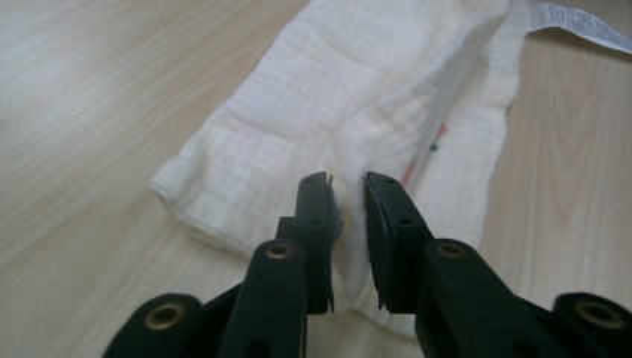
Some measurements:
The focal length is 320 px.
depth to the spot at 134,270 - 12.3 cm
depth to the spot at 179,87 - 17.6 cm
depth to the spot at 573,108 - 19.9 cm
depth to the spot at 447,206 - 15.2 cm
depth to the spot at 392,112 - 14.9 cm
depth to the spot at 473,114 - 18.7 cm
